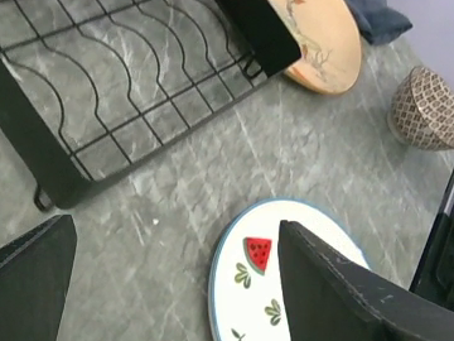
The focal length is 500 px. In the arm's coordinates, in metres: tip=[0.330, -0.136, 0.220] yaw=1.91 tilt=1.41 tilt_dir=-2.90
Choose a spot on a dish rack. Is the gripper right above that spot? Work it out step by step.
Dish rack: pixel (97, 57)
Spot straight below the gripper: (12, 336)
Offset right in the image ≈ 0.026 m
Offset up in the image ≈ 0.234 m
Image right, in the arm's axes = (cos(yaw), sin(yaw)) = (cos(1.91), sin(1.91)) = (-0.333, 0.943)
Image up, in the arm's axes = (-sin(yaw), cos(yaw)) = (-0.943, -0.333)
Move = offset right · image right + offset up · image up = 0.026 · (-0.333, 0.943) + 0.234 · (-0.943, -0.333) = (-0.229, -0.053) m
Goal = tip + move = (0.330, -0.136) + (-0.229, -0.053) = (0.101, -0.189) m
Length of the move = √((-0.229)² + (-0.053)²) = 0.235 m
Lined up (within 0.02 m)? 0.235 ≥ 0.02, so no
